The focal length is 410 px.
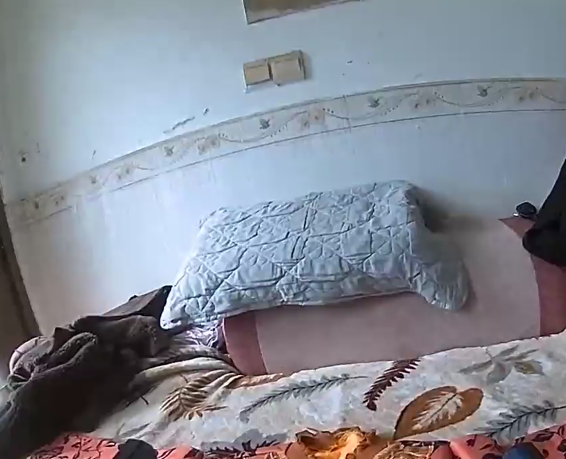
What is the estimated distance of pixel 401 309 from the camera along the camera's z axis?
2.659ft

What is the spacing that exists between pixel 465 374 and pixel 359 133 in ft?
2.24

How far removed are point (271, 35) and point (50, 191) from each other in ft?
2.97

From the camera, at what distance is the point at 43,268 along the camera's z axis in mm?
1378

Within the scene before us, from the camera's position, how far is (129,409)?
2.533 ft

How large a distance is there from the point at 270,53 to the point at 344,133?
0.32 meters

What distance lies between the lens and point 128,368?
868 mm

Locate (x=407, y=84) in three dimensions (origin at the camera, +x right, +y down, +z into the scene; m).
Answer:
(0.320, -0.407, 1.040)

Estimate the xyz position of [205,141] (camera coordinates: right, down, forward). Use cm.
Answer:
(-22.6, -26.1, 118.0)

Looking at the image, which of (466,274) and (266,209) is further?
(266,209)

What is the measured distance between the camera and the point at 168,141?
1.20 m

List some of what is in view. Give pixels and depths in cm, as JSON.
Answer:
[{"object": "leaf-patterned bedspread", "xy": [318, 391], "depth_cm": 72.4}, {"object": "grey quilted pillow", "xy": [318, 251], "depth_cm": 82.1}]

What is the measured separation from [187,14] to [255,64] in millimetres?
294

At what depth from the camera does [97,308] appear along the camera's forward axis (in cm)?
135.8

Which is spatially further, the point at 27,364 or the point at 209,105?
the point at 209,105

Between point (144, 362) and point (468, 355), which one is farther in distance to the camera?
point (144, 362)

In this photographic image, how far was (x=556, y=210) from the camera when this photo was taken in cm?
80.1

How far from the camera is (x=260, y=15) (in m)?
1.09
